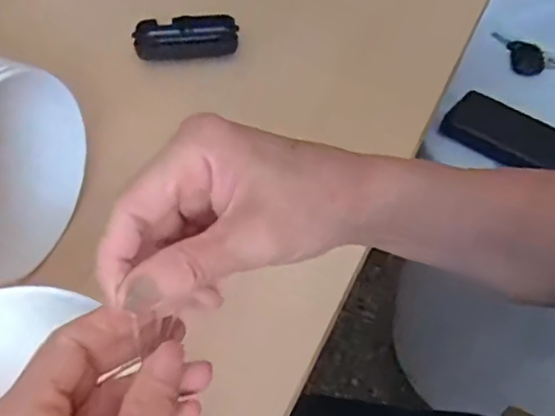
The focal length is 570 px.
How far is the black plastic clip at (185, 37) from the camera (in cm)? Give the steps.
Endpoints: (133, 41), (238, 34)
Actual size ≈ 11.6 cm
Size in pixels = √((238 − 133)² + (41 − 34)²) = 105 px
Depth = focal length × actual size / size in pixels = 570 × 11.6 / 105 = 63.0 cm
